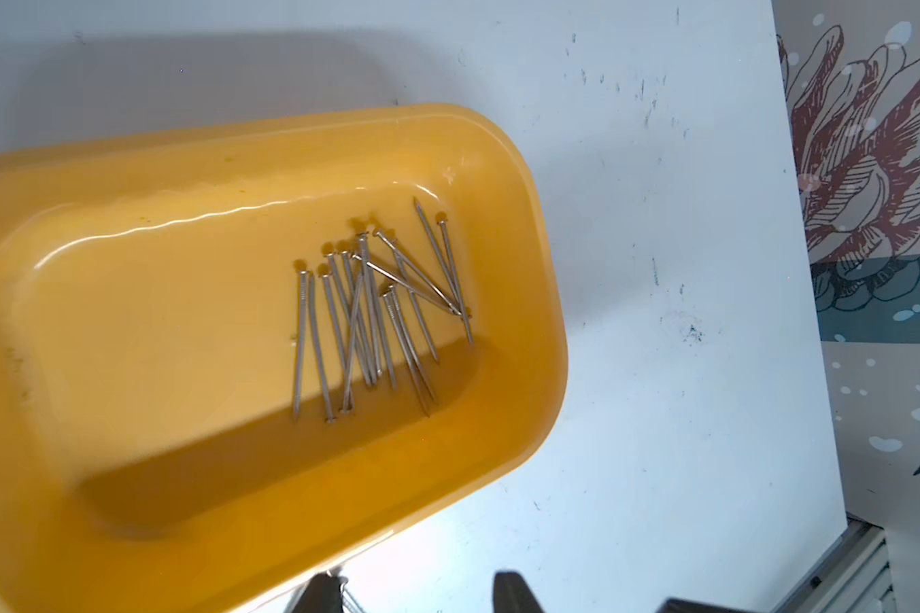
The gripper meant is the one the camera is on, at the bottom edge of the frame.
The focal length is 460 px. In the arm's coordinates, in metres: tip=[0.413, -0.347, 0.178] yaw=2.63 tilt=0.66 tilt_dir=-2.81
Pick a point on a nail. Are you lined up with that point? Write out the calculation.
Nail: pixel (455, 283)
Where the gripper would land if lowered straight down: (283, 438)
Gap right in the image ≈ 0.100 m
Gap up in the image ≈ 0.079 m
Image right, in the arm's axes = (cos(yaw), sin(yaw)) = (cos(2.63), sin(2.63)) = (-0.872, 0.490)
Image up, in the arm's axes = (-sin(yaw), cos(yaw)) = (-0.490, -0.872)
Move = gap right · image right + gap up · image up = 0.100 · (-0.872, 0.490) + 0.079 · (-0.490, -0.872) = (-0.126, -0.020) m
New position = tip + move = (0.413, -0.347) + (-0.126, -0.020) = (0.287, -0.367) m
Length of the move = √((-0.126)² + (-0.020)²) = 0.128 m
Lined up (within 0.02 m)? 0.128 ≥ 0.02, so no
